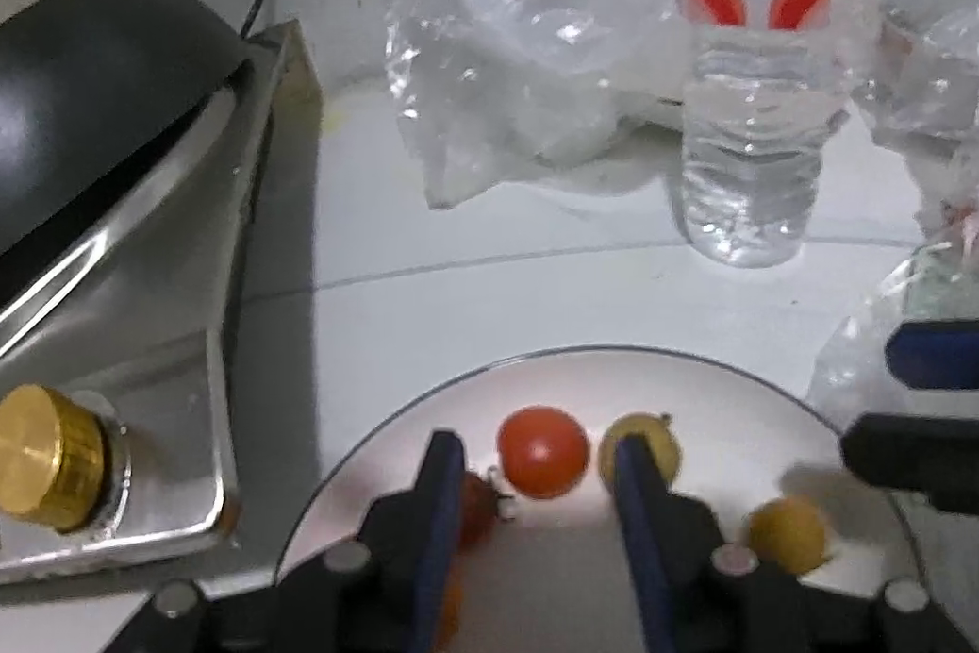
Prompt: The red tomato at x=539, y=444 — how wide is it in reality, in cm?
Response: 2.7 cm

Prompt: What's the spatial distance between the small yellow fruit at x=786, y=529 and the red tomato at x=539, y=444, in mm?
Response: 73 mm

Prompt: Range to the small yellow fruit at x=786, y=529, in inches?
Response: 5.2 in

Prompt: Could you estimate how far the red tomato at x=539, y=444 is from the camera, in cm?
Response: 16.4 cm

